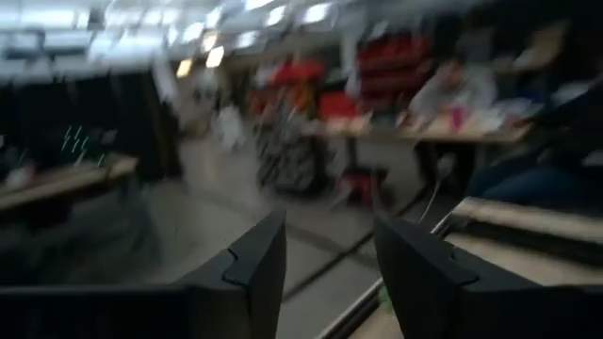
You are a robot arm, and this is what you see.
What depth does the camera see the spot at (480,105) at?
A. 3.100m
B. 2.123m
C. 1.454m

B.

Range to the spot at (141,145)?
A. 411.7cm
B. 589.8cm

A.

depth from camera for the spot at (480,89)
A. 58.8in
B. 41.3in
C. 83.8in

C.

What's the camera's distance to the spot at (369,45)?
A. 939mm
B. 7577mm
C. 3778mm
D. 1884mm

C.

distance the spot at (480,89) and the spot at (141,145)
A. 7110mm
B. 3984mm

B.

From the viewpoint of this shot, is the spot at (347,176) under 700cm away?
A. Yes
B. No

A.

